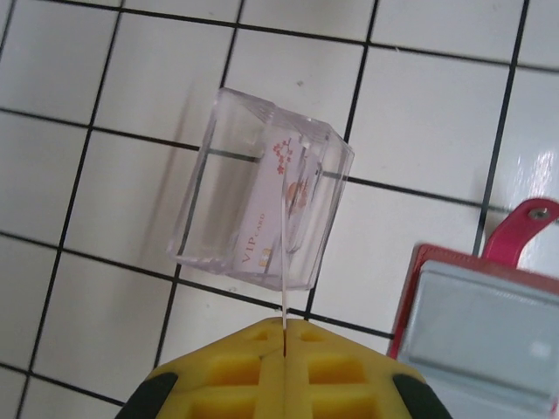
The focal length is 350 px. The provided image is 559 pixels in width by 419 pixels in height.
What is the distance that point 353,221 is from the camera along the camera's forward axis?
0.242 meters

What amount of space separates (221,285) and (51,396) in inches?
6.35

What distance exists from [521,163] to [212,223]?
217 mm

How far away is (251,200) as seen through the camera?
206 millimetres

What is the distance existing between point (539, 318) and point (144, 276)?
0.270 m

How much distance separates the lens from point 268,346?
0.074 meters

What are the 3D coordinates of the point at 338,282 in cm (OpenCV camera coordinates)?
(4.2, 4.9, 24.1)

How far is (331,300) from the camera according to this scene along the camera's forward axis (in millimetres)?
240

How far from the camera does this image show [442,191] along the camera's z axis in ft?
0.771

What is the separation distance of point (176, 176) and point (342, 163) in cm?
12.4

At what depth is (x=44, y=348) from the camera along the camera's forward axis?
26.7 cm

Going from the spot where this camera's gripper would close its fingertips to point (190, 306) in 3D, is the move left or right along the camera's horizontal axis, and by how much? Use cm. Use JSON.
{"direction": "left", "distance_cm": 6.5}

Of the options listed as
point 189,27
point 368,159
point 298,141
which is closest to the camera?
point 298,141

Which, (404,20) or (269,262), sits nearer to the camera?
(269,262)

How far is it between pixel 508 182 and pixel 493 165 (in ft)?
0.049

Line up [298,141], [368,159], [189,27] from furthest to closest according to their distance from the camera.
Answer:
[189,27], [368,159], [298,141]

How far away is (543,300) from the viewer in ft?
0.711

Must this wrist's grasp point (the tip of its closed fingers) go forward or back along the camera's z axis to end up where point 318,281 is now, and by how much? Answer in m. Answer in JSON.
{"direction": "forward", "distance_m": 0.149}

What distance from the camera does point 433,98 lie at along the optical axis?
24.0 centimetres

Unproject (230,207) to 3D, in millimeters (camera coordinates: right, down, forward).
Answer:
(-35, -3, 255)

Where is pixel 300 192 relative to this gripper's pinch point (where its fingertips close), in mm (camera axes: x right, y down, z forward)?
(14, -47, 140)

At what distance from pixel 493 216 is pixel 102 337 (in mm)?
295

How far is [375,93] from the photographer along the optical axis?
0.246m

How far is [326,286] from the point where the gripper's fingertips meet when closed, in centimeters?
15.2

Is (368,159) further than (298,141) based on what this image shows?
Yes

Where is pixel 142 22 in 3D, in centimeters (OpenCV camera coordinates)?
(-10.9, -15.3, 27.6)
